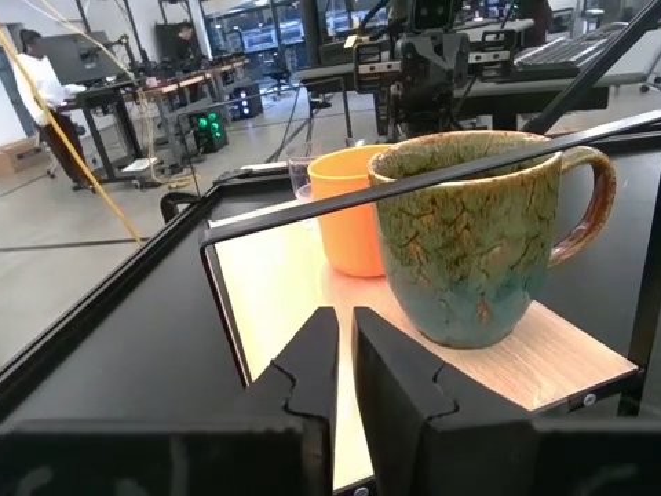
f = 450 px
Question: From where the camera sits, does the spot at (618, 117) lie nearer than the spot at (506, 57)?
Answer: no

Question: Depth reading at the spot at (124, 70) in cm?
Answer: about 393.6 cm

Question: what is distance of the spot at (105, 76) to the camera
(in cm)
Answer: about 393.0 cm

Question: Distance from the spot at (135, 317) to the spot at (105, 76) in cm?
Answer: about 426.0 cm

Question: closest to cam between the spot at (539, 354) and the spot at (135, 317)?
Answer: the spot at (539, 354)

